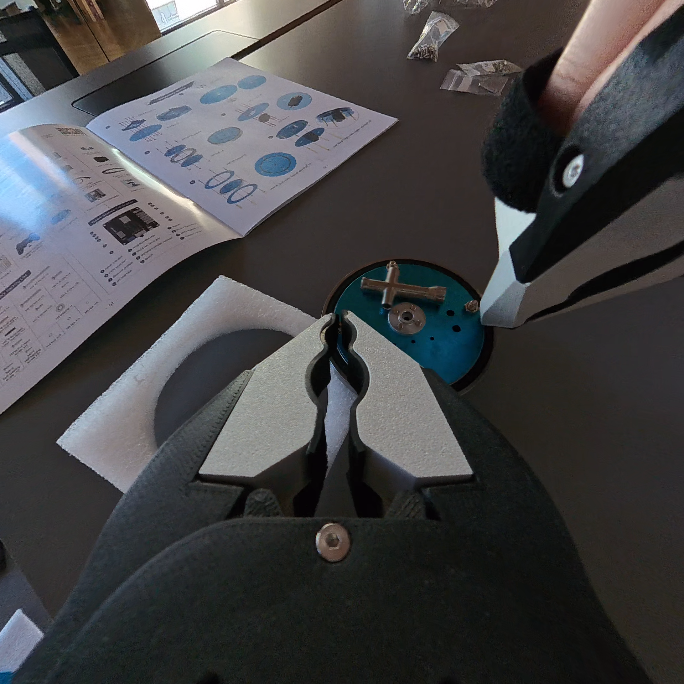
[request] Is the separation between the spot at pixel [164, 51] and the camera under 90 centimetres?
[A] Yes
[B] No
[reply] A
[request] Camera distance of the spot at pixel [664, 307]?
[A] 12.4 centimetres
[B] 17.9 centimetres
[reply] B
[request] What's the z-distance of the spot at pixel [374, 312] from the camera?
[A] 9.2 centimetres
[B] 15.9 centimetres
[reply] B
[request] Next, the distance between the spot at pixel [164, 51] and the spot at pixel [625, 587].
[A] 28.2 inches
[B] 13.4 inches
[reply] A
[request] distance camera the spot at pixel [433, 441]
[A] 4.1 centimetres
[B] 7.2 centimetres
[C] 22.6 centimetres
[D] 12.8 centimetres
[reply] B
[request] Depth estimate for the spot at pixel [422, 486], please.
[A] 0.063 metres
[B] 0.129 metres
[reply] A
